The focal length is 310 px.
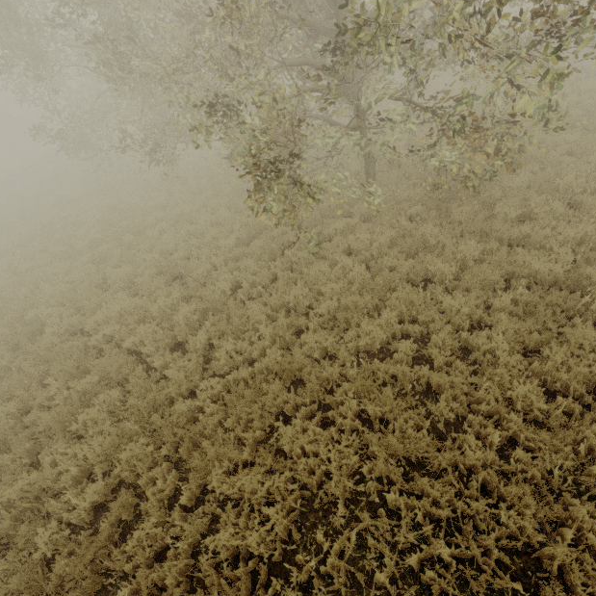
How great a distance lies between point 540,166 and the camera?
28.2 feet

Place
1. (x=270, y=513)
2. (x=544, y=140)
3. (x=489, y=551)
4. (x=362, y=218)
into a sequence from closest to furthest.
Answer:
(x=489, y=551) → (x=270, y=513) → (x=362, y=218) → (x=544, y=140)

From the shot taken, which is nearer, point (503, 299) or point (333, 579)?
point (333, 579)

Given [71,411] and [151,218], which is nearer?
[71,411]

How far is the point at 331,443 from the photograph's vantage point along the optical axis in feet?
16.2

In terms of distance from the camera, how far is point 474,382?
16.7 feet

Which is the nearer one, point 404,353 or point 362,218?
point 404,353

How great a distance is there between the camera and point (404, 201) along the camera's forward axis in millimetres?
8734

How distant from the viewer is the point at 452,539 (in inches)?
143

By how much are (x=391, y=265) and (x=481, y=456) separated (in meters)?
4.29

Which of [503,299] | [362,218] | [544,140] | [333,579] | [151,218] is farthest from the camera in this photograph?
[151,218]

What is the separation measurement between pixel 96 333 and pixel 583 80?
19.9 meters

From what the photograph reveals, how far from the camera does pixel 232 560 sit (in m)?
4.19

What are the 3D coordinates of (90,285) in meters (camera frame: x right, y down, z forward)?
(-6.61, -0.40, 9.88)

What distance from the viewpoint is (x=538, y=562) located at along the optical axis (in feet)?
11.4

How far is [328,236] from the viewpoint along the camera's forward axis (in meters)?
9.01

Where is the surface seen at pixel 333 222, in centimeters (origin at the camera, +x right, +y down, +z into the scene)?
(97, -203, 831)

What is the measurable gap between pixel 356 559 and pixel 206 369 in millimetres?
4296

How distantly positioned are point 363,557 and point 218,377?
3642mm

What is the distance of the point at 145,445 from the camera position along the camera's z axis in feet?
18.1

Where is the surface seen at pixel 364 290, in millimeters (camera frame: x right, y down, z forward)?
(1416, -164, 6538)

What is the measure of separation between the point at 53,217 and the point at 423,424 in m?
20.1

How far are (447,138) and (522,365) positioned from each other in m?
4.67
